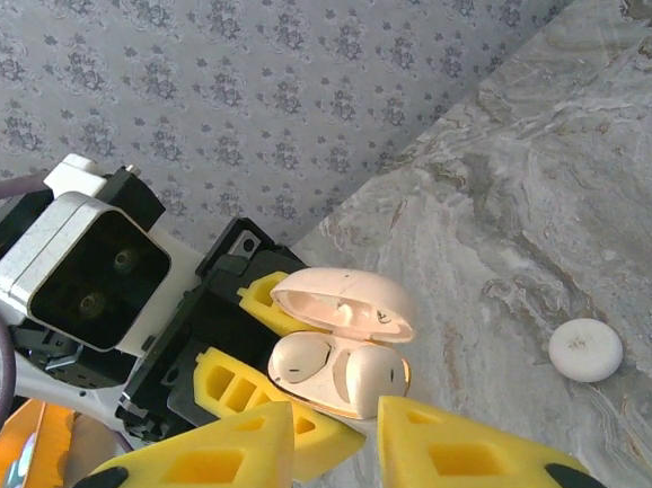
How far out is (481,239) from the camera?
0.473 meters

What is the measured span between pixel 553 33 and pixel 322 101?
0.344 meters

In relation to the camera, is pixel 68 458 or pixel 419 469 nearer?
pixel 419 469

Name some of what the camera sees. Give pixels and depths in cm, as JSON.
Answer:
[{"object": "case", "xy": [335, 371], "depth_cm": 13.6}, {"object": "small white round disc", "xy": [586, 349], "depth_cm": 32.0}]

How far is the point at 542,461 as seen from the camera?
0.204 ft

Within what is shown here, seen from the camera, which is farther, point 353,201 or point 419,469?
point 353,201

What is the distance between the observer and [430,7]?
0.639 m

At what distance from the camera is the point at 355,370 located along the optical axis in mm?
128

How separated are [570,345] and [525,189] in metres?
0.204

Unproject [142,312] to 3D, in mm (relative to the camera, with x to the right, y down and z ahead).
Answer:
(-74, 28, 178)

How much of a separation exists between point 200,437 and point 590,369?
326 mm

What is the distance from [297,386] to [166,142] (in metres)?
0.563

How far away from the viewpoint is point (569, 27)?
1.998ft

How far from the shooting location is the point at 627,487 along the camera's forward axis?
0.273m

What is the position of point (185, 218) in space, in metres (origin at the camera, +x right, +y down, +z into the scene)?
(-0.217, -0.040, 0.683)

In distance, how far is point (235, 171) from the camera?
671 mm

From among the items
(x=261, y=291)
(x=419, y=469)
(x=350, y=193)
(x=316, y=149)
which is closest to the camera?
(x=419, y=469)

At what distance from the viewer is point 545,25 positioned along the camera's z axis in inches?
27.57
